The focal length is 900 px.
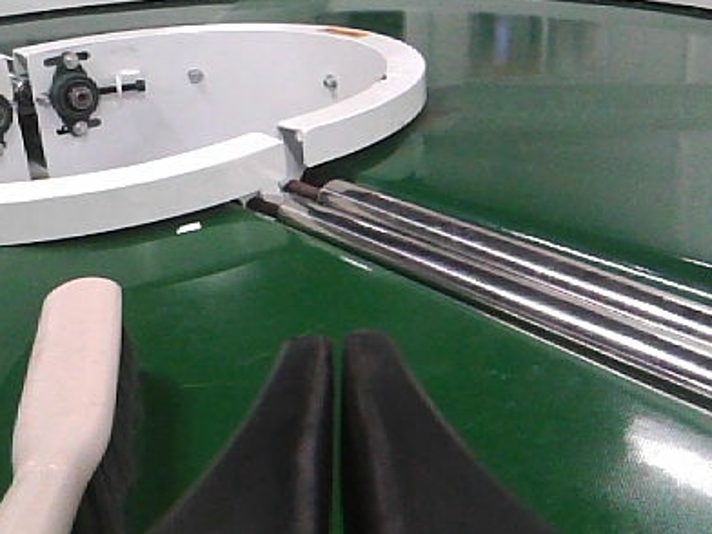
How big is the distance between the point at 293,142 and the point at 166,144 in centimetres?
49.3

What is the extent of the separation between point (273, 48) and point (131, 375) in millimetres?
780

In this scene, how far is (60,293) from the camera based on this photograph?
44.2 cm

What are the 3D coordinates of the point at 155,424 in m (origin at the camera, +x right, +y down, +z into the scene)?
(-0.096, 0.075, 0.438)

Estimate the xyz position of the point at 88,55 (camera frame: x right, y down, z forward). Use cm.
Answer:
(-33.7, -26.6, 109.8)

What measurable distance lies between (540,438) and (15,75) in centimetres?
85.8

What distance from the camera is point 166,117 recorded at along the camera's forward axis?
45.07 inches

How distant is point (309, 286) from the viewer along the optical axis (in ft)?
1.819

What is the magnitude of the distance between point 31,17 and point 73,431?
139.0 cm

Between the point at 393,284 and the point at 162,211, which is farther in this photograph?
the point at 162,211

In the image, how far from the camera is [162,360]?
19.22 inches

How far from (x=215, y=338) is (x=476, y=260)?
178 millimetres

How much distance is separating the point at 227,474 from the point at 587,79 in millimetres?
940

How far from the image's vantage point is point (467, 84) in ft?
3.193

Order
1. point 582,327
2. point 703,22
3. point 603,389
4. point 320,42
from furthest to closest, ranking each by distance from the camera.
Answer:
point 703,22
point 320,42
point 582,327
point 603,389

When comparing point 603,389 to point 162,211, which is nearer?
point 603,389

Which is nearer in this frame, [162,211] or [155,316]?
[155,316]

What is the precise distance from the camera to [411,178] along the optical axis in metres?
0.721

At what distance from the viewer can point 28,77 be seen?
1.058 metres

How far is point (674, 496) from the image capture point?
0.374 metres

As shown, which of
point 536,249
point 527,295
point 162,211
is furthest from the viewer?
point 162,211

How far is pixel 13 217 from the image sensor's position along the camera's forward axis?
613 mm

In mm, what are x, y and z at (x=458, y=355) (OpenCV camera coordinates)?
(54, 45, 475)
